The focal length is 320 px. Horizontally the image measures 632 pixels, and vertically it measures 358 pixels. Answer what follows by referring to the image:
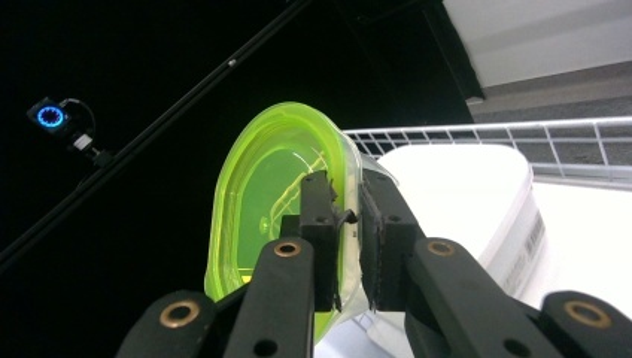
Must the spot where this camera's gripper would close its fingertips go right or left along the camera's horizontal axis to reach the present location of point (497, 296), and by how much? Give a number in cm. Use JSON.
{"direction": "right", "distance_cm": 2.3}

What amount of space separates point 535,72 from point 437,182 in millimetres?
1789

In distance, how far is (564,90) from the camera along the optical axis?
1477mm

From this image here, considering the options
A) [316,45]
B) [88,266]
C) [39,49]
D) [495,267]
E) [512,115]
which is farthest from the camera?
[512,115]

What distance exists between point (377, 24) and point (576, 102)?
922 mm

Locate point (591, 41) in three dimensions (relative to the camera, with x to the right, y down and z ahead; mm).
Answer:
(1159, -582, 1348)

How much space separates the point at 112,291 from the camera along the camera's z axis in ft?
3.416

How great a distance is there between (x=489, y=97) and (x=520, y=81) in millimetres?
164

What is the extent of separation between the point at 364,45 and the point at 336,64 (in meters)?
0.152

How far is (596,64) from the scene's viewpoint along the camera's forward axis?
1.398 m

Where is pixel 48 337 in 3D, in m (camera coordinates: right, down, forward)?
(-0.805, 0.478, 0.973)

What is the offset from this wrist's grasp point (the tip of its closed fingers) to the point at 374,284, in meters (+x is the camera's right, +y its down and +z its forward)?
(0.006, 0.018, -0.030)

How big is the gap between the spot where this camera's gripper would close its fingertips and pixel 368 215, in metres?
0.024

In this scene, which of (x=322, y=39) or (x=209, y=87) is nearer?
(x=209, y=87)

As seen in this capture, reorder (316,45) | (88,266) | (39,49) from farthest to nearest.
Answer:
1. (316,45)
2. (88,266)
3. (39,49)

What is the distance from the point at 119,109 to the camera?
1010 mm

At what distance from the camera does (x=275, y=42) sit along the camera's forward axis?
3.964 ft

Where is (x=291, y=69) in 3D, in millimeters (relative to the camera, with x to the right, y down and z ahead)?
(-90, -428, 1251)

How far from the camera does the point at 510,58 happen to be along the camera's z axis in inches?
64.11

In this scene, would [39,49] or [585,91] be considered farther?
[585,91]

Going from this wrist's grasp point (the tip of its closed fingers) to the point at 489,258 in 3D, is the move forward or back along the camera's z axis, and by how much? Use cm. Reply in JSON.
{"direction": "forward", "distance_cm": 4.9}

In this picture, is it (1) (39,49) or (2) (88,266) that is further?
(2) (88,266)

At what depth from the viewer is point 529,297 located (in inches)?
7.45

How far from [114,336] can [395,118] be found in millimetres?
1402

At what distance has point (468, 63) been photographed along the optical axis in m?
1.782

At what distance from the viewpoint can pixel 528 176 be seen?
0.177 metres

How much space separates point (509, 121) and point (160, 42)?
1.537 m
